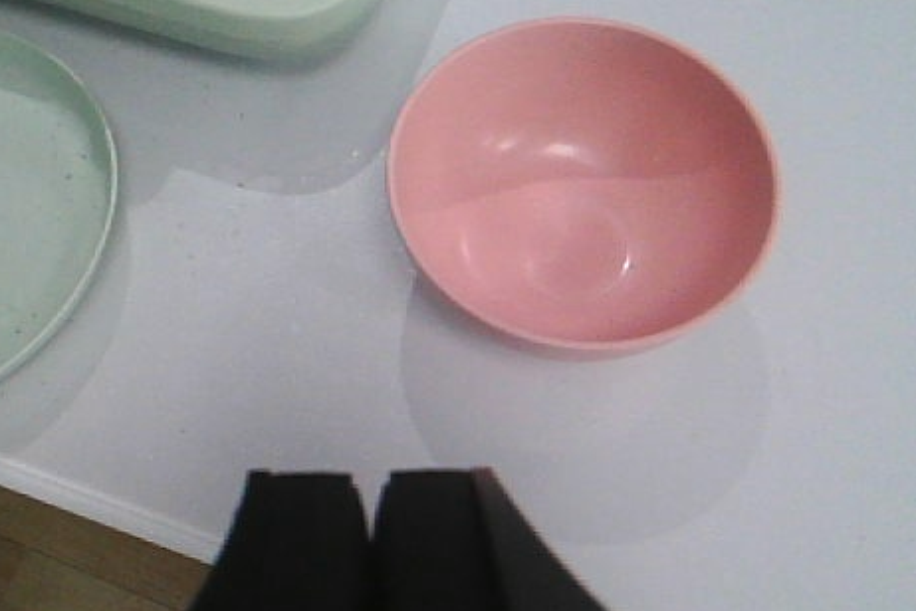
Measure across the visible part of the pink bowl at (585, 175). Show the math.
Real size ≈ 13.2 cm
Edge pixels: (389, 184), (776, 184)
Size in the image = 776 − 389 = 387 px
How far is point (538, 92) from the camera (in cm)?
39.5
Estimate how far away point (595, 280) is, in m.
0.38
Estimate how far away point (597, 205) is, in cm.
38.6
